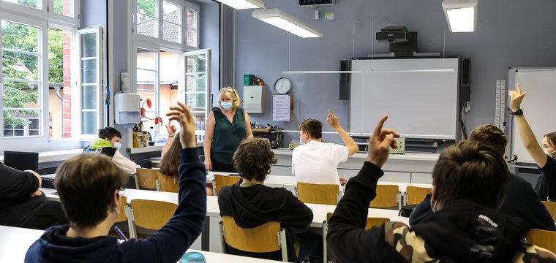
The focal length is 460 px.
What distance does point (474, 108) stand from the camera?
7117 mm

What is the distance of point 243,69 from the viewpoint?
8.45 metres

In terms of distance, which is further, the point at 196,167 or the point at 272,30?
the point at 272,30

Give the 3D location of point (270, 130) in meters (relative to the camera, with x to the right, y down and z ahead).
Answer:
(-0.13, -0.02, 7.72)

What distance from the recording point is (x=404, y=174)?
21.1 ft

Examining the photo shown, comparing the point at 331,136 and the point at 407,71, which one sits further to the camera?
the point at 331,136

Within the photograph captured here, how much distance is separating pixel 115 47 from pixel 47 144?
1489 millimetres

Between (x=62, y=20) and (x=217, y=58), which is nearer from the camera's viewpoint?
(x=62, y=20)

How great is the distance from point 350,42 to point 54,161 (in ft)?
16.0

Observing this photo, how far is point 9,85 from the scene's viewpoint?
493 cm

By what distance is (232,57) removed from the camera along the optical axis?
27.9 ft

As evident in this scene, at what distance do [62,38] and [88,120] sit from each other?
1052 millimetres

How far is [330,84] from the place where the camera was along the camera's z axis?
25.8ft

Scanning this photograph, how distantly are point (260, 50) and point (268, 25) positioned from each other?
1.53 ft

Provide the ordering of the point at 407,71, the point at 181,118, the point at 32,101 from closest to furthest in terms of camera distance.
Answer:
the point at 181,118 → the point at 32,101 → the point at 407,71

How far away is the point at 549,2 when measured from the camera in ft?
22.1

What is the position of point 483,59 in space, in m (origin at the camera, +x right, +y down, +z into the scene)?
(3.12, -1.09, 7.02)

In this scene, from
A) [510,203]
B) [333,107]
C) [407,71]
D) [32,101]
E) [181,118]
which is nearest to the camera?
[181,118]

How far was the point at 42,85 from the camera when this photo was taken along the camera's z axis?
5266 mm

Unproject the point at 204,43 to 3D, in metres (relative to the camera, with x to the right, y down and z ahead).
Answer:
(-1.31, -1.57, 8.22)

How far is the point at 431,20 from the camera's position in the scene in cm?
725

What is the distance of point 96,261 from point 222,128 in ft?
12.1

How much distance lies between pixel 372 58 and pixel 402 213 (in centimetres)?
503
